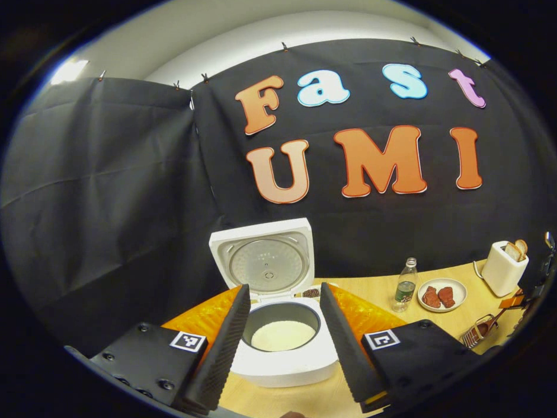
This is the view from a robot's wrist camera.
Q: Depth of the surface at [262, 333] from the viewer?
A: 42.7 cm
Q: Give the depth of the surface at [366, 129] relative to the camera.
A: 62.4 cm
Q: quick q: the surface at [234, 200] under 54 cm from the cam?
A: No
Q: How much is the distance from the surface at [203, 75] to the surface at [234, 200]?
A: 107.5 cm
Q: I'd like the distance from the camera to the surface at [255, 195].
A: 103.2 cm
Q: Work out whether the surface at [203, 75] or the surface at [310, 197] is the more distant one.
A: The surface at [203, 75]
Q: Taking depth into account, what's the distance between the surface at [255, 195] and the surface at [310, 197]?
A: 33.8 cm
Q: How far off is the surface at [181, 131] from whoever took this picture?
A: 92.9 cm
